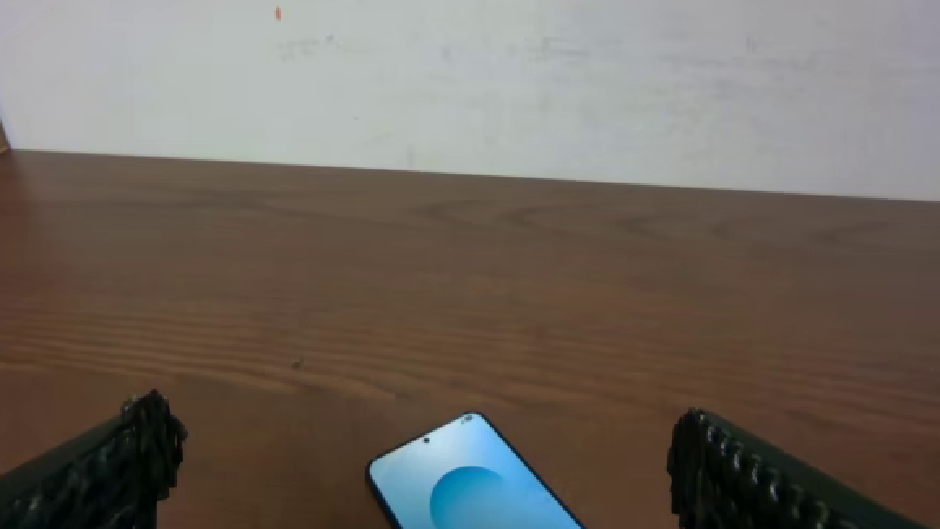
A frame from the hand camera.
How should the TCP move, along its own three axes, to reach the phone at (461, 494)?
right: 19 mm, down: 148 mm, forward: 109 mm
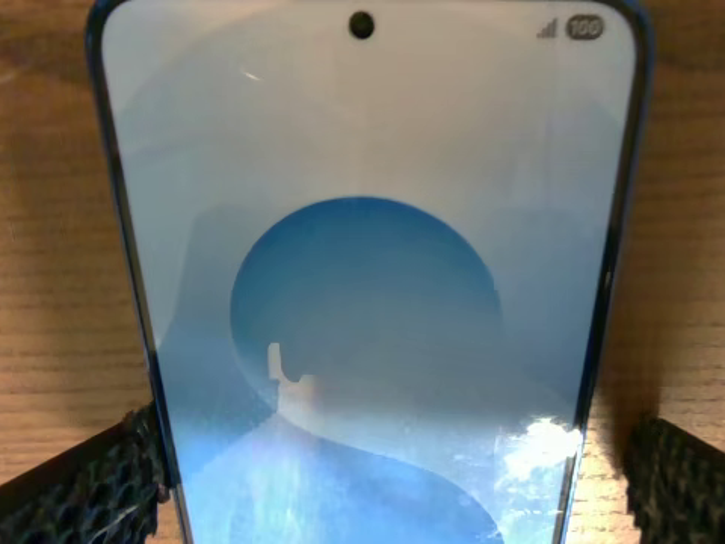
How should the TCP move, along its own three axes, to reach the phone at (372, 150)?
left: 3 mm, up: 58 mm, back: 4 mm
